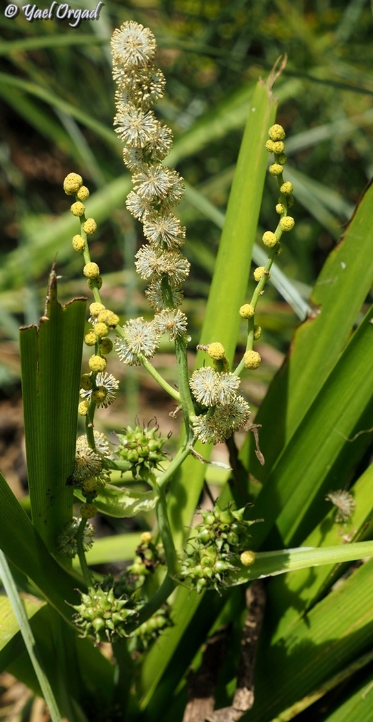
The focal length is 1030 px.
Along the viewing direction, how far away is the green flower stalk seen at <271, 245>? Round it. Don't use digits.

Thirty-one centimetres

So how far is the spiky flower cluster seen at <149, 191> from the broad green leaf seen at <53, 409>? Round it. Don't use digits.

Seven centimetres

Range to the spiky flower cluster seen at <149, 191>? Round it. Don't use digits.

Thirty centimetres

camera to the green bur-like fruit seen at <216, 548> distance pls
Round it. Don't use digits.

Thirty-four centimetres

